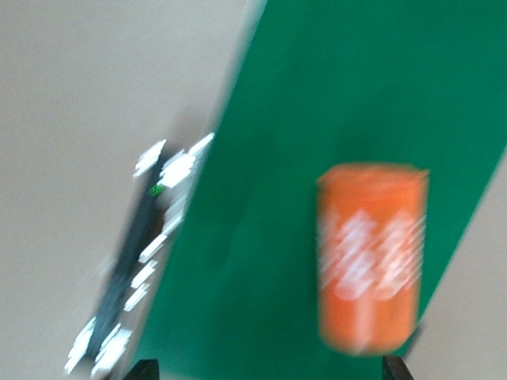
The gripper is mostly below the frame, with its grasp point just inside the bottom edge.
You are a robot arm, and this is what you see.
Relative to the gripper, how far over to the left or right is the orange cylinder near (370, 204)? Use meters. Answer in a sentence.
My estimate is 0.041m right.
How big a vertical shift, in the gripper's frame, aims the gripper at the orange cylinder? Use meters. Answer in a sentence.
It's 0.071m up.
